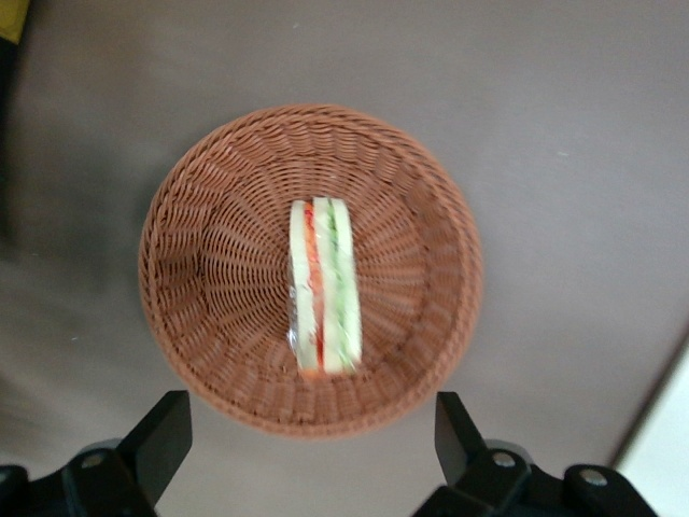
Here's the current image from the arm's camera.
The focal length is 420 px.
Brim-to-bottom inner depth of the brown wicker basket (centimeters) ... 4.2
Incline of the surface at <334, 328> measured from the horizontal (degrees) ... 35
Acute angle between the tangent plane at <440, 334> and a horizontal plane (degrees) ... 62
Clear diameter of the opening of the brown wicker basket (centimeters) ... 27.4
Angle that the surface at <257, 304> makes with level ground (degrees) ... 4
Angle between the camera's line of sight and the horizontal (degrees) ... 79
